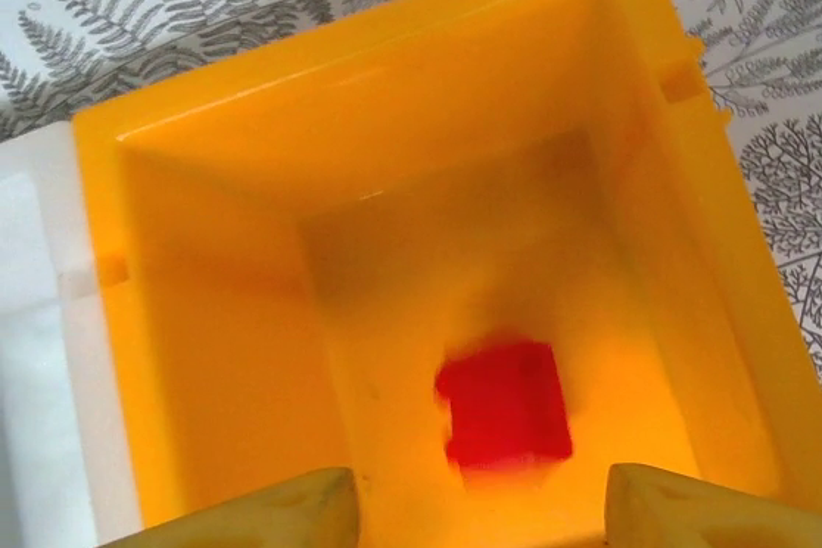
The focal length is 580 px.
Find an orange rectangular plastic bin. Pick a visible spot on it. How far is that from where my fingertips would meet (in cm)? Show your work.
Where the fingertips would meet: pixel (483, 492), depth ~ 9.3 cm
Orange rectangular plastic bin: pixel (486, 155), depth ~ 17.7 cm
Forward = object depth - fingertip depth = 17.7 - 9.3 = 8.4 cm
Right of the fingertips ~ 0.2 cm
Down from the fingertips ~ -7.2 cm
Distance = sqrt(forward**2 + right**2 + down**2) = sqrt(8.4**2 + 0.2**2 + (-7.2)**2) = 11.1 cm
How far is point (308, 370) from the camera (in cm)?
16.2
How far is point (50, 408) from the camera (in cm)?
19.6
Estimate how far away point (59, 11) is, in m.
0.216
